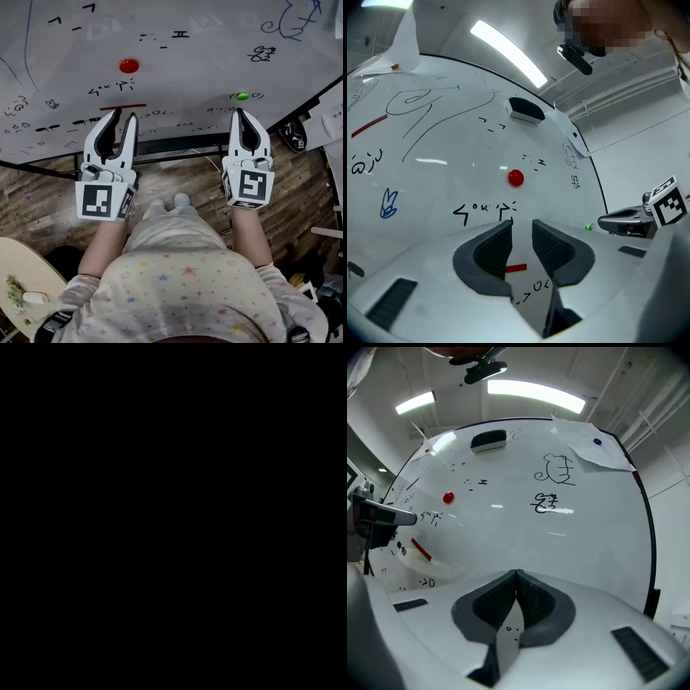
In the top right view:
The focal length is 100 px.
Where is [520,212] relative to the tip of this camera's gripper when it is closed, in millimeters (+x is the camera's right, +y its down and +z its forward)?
(-6, 14, 50)

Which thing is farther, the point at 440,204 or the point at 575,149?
the point at 575,149

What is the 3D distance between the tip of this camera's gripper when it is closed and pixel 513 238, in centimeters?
5.7

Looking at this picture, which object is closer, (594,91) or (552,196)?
(552,196)

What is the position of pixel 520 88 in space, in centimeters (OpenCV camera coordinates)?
(1.0, -36.4, 37.1)

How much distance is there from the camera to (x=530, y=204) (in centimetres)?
17.6

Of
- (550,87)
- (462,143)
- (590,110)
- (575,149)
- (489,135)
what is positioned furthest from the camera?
(590,110)

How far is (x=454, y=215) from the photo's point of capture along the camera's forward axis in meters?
0.109

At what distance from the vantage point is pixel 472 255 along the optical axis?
48 mm

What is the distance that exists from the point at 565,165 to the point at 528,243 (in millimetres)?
243

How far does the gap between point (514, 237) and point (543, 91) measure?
1.983 metres

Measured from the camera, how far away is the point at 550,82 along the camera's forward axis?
127.3 centimetres

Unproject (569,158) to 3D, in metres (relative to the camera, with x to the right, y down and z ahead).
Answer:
(0.181, -0.046, 0.333)

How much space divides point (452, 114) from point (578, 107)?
205.4 cm

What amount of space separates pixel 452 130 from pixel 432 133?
3.4 centimetres

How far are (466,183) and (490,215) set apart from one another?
57 millimetres

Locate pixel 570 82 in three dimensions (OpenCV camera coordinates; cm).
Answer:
(108.6, -188.2, 156.6)

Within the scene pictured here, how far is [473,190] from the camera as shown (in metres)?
0.135

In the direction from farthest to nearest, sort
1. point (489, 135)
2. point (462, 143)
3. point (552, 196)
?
point (552, 196) > point (489, 135) > point (462, 143)

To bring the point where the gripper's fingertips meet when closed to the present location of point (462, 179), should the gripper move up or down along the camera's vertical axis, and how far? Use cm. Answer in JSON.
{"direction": "up", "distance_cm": 4.2}

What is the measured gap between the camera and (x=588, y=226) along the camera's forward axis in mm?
235

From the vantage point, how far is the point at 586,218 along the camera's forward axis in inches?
10.26

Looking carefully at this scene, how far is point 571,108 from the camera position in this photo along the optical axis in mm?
1591

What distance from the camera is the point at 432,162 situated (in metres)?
0.116

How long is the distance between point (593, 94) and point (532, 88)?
4.548 ft

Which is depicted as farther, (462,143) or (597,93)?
(597,93)

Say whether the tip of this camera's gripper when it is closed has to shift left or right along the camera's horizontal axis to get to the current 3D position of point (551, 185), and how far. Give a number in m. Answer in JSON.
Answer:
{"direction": "right", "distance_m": 0.066}
